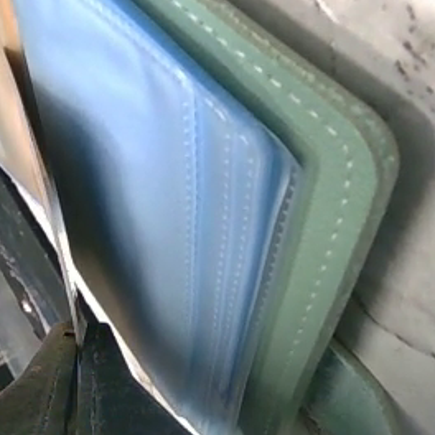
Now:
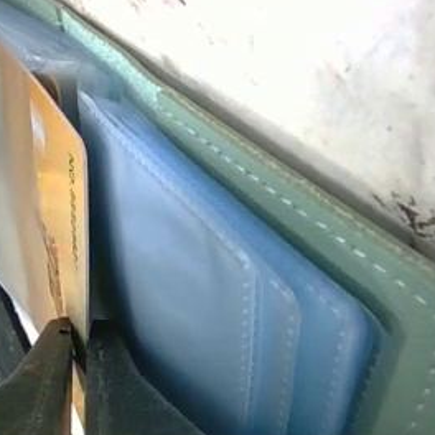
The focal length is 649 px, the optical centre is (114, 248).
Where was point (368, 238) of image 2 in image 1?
moved
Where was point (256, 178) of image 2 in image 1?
moved
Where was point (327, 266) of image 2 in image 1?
moved
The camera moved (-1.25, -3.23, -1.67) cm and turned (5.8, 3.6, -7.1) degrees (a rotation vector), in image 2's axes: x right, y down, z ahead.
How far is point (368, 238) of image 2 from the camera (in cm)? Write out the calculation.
In image 1: it moved, so can't triangulate
Depth ~ 7.2 cm
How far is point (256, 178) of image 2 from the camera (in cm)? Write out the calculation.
In image 1: it moved, so can't triangulate
Depth ~ 8.6 cm
